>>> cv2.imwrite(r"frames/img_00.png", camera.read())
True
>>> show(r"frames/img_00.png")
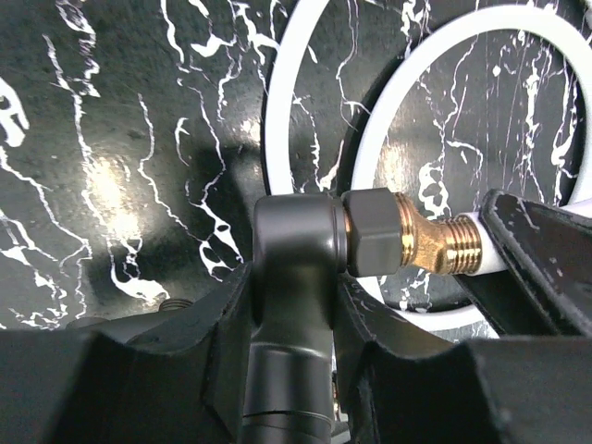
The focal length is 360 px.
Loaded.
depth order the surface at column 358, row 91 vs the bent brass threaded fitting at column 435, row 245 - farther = The surface at column 358, row 91
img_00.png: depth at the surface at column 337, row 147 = 24.1 cm
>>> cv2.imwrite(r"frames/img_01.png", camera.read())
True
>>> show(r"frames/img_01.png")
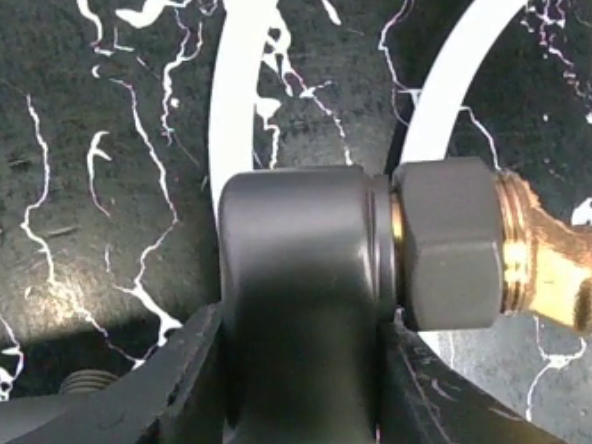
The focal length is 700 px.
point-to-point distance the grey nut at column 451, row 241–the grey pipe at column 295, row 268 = 2.4 cm
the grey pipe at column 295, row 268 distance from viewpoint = 10.8 cm
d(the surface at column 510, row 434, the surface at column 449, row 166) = 4.6 cm
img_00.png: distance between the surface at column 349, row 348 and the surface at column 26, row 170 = 19.5 cm
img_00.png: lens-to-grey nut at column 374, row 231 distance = 10.4 cm
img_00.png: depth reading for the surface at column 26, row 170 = 19.1 cm
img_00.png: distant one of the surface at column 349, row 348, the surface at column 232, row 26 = The surface at column 232, row 26
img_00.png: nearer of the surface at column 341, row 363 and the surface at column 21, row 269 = The surface at column 341, row 363
